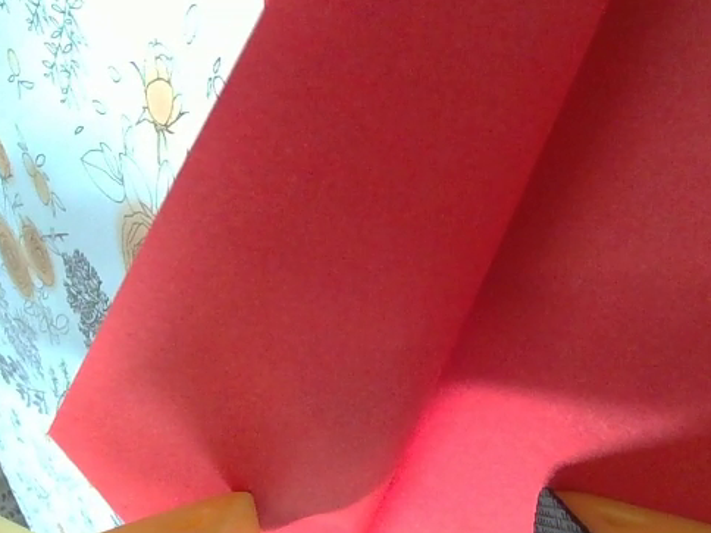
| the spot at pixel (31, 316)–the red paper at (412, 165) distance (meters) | 0.27 |
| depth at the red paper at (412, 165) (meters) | 0.07 |
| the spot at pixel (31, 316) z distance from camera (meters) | 0.29 |
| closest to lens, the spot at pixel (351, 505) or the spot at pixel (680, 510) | spot at pixel (680, 510) |
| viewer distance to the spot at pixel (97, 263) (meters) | 0.20 |
